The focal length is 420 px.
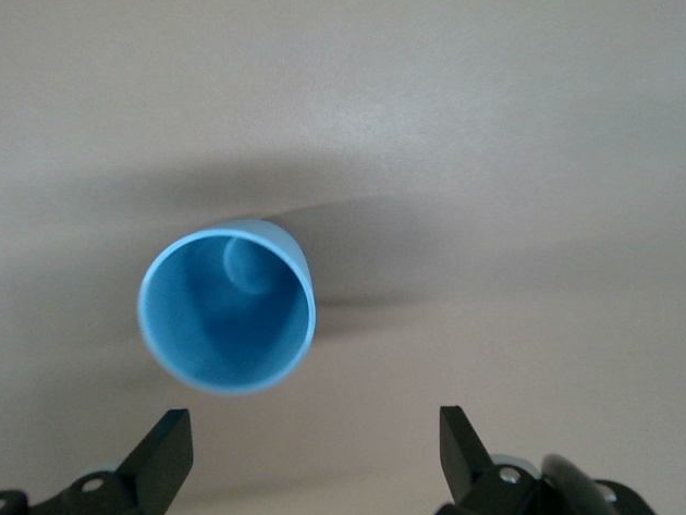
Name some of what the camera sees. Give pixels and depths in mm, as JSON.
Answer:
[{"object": "cup", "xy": [228, 306], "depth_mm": 270}]

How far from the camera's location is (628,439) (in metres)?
0.329

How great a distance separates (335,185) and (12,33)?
0.684 ft

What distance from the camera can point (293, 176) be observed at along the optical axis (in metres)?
0.272

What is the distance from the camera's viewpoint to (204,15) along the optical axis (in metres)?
0.249

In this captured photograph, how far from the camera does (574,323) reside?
0.304 meters

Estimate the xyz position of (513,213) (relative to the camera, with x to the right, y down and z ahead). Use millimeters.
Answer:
(115, -29, 283)

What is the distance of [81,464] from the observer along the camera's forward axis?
312 millimetres

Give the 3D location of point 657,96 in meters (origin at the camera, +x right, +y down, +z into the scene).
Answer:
(0.203, -0.104, 0.270)

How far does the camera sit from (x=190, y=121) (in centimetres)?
26.1

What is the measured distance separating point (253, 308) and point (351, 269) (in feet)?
0.229

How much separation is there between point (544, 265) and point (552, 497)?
0.714ft

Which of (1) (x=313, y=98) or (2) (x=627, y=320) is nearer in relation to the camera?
(1) (x=313, y=98)

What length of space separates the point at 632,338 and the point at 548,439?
10.0 centimetres

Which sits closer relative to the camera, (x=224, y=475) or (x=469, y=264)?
(x=469, y=264)

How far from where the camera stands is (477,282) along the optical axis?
293mm

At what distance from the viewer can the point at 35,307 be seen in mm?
283

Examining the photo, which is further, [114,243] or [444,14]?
[114,243]
